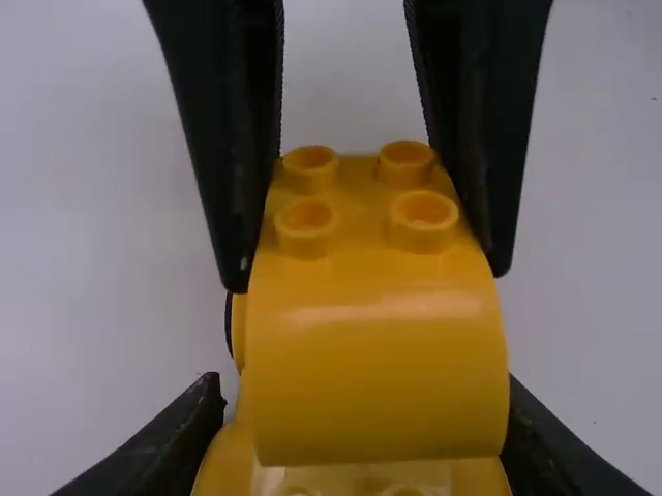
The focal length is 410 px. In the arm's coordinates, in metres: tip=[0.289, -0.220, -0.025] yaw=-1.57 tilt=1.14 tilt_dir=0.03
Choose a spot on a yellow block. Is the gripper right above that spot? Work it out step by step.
Yellow block: at (373, 343)
Where the gripper would land: (341, 398)
Error right in the image ≈ 0.008 m
Error up in the image ≈ -0.008 m (as if seen from straight overhead; perspective puts the point's pixel above the landing spot)
Image right, in the arm's axes = (cos(yaw), sin(yaw)) = (cos(-1.57), sin(-1.57)) = (0.001, -1.000)
Image up, in the arm's axes = (-sin(yaw), cos(yaw)) = (1.000, 0.001)
Move = error right * image right + error up * image up = 0.008 * (0.001, -1.000) + (-0.008) * (1.000, 0.001) = (-0.008, -0.008) m
Target = tip + move = (0.289, -0.220) + (-0.008, -0.008) = (0.281, -0.228) m
Distance to move = sqrt((-0.008)^2 + (-0.008)^2) = 0.011 m
Lined up (within 0.02 m)? 0.011 < 0.02, so yes
